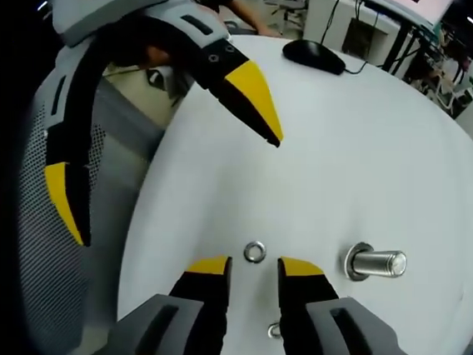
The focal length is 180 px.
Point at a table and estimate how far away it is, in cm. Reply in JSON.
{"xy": [374, 170], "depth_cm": 16.6}
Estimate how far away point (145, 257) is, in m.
0.144
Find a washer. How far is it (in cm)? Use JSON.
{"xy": [256, 251], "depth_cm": 14.5}
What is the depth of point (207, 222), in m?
0.156
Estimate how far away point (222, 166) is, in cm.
17.4
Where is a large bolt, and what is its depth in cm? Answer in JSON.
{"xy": [374, 262], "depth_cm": 9.2}
